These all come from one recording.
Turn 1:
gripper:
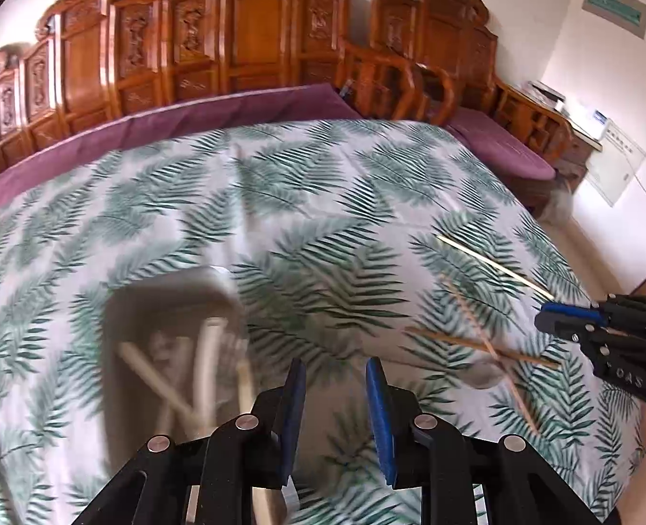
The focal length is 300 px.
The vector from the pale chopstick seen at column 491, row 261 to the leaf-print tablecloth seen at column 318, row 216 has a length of 0.231 m.
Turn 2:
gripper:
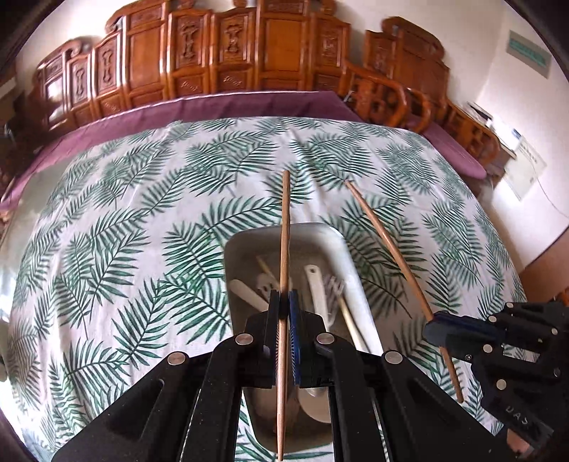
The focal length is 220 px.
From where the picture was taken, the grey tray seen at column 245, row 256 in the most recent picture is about 0.235 m away.
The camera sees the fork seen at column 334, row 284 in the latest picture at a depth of 0.229 m.
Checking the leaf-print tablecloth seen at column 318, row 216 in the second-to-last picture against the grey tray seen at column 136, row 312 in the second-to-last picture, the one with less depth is the grey tray.
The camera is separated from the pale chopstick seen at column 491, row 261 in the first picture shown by 0.341 m.
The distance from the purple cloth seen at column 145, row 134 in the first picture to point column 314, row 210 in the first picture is 0.708 m.
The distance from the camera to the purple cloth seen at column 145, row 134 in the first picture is 0.714 m.
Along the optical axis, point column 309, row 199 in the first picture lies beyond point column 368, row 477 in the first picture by 0.198 m.
